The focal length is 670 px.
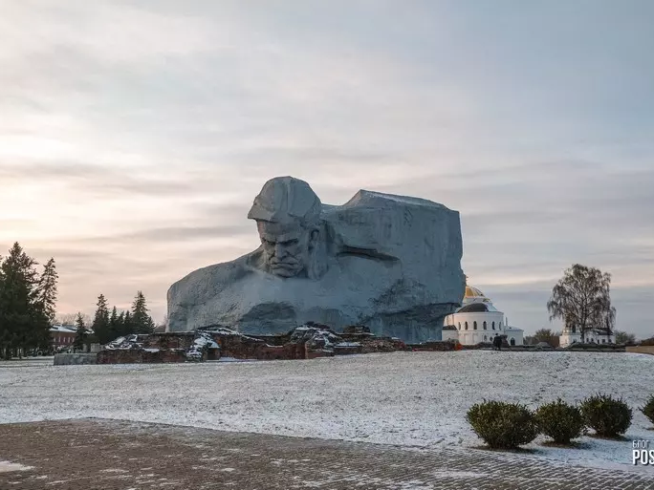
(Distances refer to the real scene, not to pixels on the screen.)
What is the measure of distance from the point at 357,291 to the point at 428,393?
98.2 ft

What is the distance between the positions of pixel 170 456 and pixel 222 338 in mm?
23755

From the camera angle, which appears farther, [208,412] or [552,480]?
[208,412]

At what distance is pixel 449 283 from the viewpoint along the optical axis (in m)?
49.4

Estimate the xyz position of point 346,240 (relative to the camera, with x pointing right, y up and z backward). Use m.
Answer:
(1.38, 0.33, -47.26)

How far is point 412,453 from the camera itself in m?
8.97

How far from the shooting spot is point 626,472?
7677 millimetres

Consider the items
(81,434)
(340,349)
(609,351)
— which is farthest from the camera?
(340,349)

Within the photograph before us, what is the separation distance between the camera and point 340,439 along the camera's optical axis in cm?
1034

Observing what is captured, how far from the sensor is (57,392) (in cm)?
1828

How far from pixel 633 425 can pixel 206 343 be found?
71.4ft

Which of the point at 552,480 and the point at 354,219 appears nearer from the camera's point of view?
the point at 552,480

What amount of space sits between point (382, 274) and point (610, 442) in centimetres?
3652

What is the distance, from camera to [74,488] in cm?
666

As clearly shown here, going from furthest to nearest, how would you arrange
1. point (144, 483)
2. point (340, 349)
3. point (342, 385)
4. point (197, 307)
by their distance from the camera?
point (197, 307) → point (340, 349) → point (342, 385) → point (144, 483)

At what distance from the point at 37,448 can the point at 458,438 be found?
20.7 feet

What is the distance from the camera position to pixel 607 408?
37.0 ft

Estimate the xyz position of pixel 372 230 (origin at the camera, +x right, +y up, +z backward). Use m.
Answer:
(3.22, 1.02, -47.58)

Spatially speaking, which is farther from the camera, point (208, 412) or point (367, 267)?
point (367, 267)

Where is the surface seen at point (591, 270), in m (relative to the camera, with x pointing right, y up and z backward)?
(27.02, -2.64, -68.91)

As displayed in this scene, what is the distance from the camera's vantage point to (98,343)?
76451 mm

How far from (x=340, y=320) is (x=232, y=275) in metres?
8.40

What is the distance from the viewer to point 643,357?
23003 mm
